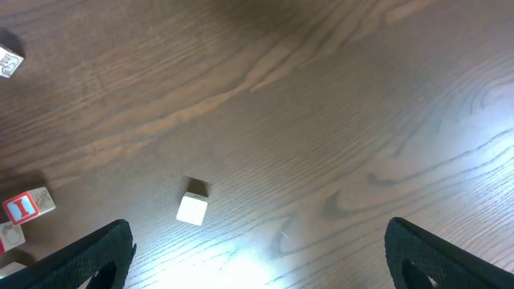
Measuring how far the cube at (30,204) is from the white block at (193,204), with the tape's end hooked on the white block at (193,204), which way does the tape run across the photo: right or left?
left
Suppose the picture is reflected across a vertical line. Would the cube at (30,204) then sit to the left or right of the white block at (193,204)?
right
